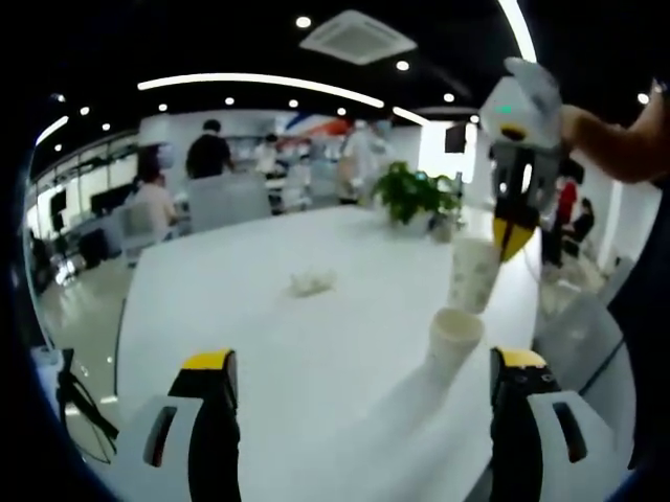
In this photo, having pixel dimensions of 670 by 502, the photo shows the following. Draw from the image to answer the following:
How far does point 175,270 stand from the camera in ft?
1.73

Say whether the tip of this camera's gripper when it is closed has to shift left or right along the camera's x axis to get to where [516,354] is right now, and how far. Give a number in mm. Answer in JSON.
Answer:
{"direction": "right", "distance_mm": 82}

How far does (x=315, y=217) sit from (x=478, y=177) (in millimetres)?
5254

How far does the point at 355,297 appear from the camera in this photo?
49.2cm

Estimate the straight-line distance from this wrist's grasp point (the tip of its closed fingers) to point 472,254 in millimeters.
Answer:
163

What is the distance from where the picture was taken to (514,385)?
60mm

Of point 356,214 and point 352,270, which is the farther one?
point 356,214

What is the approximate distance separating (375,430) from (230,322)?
1.065ft

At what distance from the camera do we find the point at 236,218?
1.02 metres

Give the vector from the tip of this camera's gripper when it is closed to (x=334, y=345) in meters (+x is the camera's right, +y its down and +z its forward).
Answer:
(-0.036, 0.098, 0.229)

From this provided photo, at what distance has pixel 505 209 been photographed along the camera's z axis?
0.19 m

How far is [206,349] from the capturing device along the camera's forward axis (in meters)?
0.30

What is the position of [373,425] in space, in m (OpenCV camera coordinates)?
(0.020, 0.210, 0.220)

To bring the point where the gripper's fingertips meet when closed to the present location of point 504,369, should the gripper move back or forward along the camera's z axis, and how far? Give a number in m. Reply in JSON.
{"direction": "back", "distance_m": 0.048}

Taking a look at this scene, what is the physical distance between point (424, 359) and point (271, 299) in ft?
1.10

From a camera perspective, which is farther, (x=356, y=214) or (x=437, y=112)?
(x=437, y=112)

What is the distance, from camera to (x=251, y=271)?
56.8 centimetres

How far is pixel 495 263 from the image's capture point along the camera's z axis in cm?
20.5

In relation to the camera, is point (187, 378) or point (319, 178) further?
point (319, 178)

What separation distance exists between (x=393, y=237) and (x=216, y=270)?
659mm

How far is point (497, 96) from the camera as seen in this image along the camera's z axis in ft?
0.40

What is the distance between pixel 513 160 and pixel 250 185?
3.870 ft

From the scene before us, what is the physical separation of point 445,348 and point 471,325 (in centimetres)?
4.7

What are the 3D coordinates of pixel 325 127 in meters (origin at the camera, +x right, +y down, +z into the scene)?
(-0.878, -3.533, 5.289)

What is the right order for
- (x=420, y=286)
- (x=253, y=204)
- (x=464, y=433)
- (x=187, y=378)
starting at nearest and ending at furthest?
1. (x=187, y=378)
2. (x=464, y=433)
3. (x=420, y=286)
4. (x=253, y=204)

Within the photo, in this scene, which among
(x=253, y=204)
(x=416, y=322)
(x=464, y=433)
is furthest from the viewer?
(x=253, y=204)

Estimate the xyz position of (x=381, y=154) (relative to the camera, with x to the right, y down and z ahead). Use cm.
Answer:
(18.7, -79.4, 159.1)
